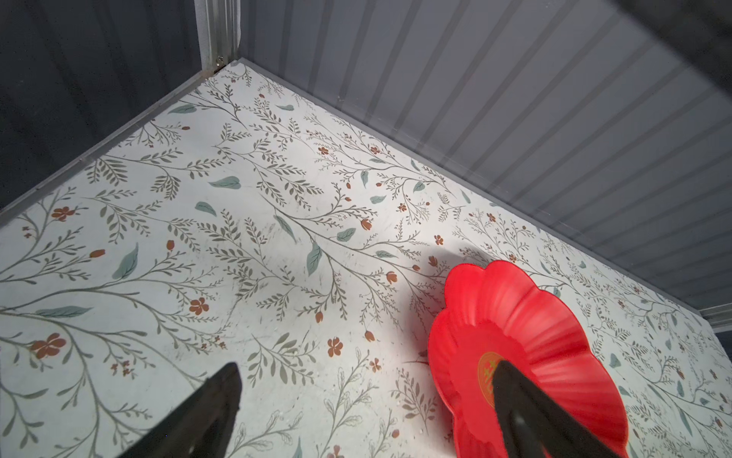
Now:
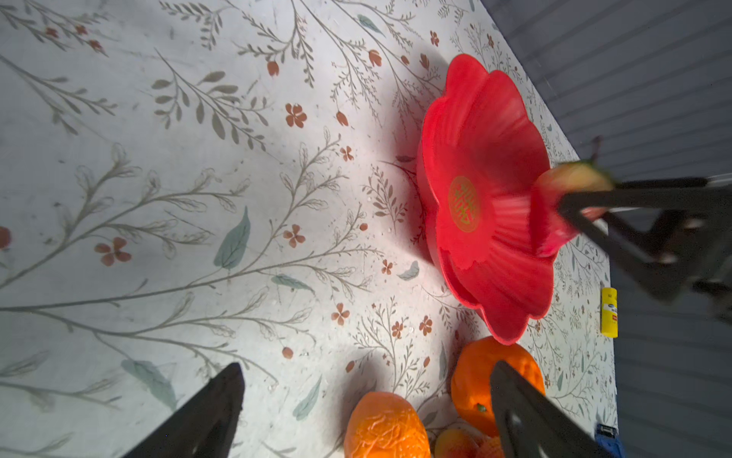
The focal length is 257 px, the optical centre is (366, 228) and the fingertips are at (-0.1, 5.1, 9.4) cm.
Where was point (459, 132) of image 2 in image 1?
[475, 312]
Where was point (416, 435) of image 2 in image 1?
out of view
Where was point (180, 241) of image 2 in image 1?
out of view
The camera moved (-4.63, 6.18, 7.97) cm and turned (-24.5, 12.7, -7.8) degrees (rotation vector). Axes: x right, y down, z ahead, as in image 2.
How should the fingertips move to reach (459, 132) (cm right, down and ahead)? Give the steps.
Match in image 1: (475, 312)
Lens distortion: small, but non-square pixels can throw off triangulation
Depth ~ 28.6 cm
Right of the camera ~ 10.3 cm
Down from the camera ~ -10.0 cm
Offset = (right, down, depth) - fingertips = (10.3, -10.0, 28.6) - (-0.1, 5.1, 9.4) = (10.4, -15.1, 19.2) cm
Between the fingers? no
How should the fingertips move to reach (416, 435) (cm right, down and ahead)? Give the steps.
Match in image 1: out of view, so can't triangulate
Depth ~ 15.8 cm
Right of the camera ~ 3.1 cm
Down from the camera ~ 11.9 cm
Offset = (right, down, depth) - fingertips = (3.1, 11.9, 15.8) - (-0.1, 5.1, 9.4) = (3.2, 6.8, 6.4) cm
Between the fingers? no
